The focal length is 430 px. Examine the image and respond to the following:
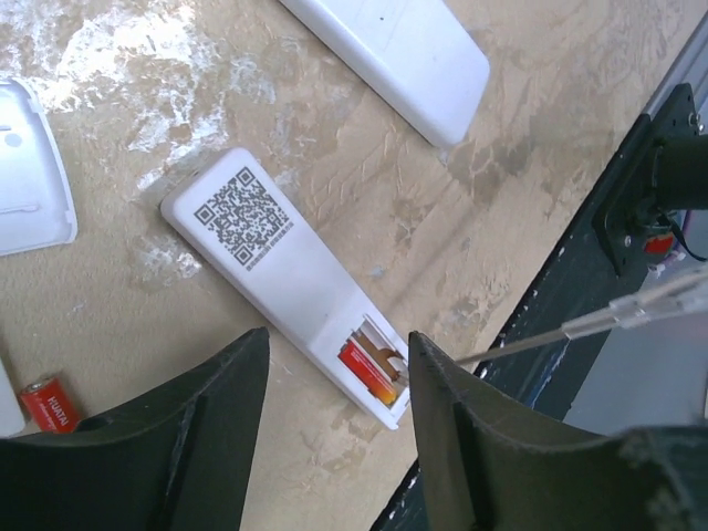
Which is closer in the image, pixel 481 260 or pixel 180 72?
pixel 180 72

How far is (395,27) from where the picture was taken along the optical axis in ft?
0.608

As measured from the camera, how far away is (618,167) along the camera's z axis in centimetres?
35.8

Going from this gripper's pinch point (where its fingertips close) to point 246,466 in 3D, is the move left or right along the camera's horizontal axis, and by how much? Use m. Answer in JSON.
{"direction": "left", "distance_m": 0.023}

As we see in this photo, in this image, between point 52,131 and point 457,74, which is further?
point 457,74

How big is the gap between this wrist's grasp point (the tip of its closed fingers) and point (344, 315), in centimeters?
3.7

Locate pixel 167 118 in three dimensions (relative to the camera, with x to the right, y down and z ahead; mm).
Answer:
(-69, -53, 152)

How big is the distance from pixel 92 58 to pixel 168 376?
0.370 ft

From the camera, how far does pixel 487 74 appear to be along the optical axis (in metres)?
0.224

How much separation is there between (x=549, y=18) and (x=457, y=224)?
0.158 m

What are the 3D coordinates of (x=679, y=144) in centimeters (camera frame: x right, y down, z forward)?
(26.7, -10.4, 35.7)

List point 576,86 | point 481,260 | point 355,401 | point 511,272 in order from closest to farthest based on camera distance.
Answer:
1. point 355,401
2. point 481,260
3. point 511,272
4. point 576,86

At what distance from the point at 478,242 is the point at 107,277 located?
19.9 cm

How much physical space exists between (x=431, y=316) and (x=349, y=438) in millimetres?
81

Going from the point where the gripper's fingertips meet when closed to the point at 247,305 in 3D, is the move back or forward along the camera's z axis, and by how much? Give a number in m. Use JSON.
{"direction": "forward", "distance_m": 0.031}

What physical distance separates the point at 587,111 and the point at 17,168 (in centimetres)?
35.1

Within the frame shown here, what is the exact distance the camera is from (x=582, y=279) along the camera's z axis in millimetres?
338

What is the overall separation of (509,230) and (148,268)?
21.7cm

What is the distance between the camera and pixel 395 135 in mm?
216

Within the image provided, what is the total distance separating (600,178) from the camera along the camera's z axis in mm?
353

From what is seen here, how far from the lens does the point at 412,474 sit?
0.253m

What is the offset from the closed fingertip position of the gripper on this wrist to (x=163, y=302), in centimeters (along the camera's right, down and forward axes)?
(-6.5, -1.2, 1.1)

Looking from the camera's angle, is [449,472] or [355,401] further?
[355,401]

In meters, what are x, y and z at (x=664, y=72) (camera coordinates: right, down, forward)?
(0.285, -0.185, 0.400)

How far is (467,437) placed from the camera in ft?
0.233

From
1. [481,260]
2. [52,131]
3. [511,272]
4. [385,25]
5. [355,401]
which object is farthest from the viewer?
[511,272]

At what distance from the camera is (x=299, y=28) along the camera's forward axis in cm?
17.8
